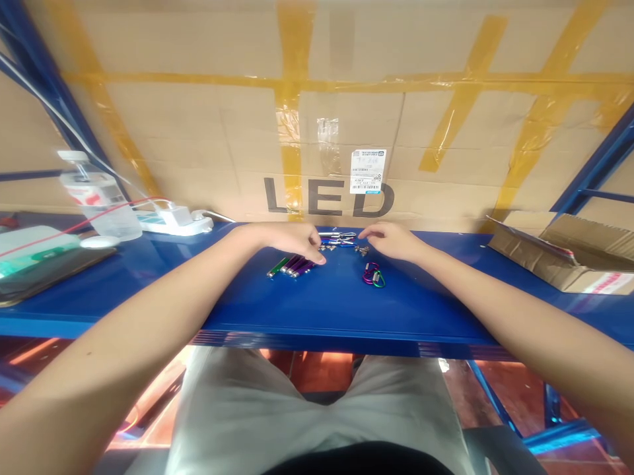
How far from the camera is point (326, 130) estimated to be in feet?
1.441

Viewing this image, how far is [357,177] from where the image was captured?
0.493 meters

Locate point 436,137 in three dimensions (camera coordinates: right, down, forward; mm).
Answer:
(249, -275, 415)

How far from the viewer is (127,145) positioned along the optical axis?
504 millimetres

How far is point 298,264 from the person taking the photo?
372 millimetres

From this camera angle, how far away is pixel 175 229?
49.3 centimetres

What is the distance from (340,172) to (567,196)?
0.554 m

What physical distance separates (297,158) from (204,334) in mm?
549

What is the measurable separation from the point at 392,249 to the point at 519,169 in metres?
0.428

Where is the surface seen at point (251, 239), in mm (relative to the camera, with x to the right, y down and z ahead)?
(-84, 4, 278)

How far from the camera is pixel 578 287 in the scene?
0.974 ft

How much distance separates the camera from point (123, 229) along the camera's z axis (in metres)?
0.485

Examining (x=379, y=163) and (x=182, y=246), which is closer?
(x=379, y=163)

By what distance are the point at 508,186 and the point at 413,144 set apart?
28.4 centimetres

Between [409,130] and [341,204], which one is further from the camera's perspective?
[341,204]

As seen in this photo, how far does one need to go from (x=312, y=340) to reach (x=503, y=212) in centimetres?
62.4

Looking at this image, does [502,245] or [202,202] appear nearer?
[502,245]

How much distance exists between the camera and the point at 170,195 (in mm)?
581

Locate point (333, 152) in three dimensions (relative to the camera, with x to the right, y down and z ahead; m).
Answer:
(0.039, -0.254, 0.466)

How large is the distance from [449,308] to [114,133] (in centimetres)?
79.1

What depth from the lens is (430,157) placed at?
442 millimetres
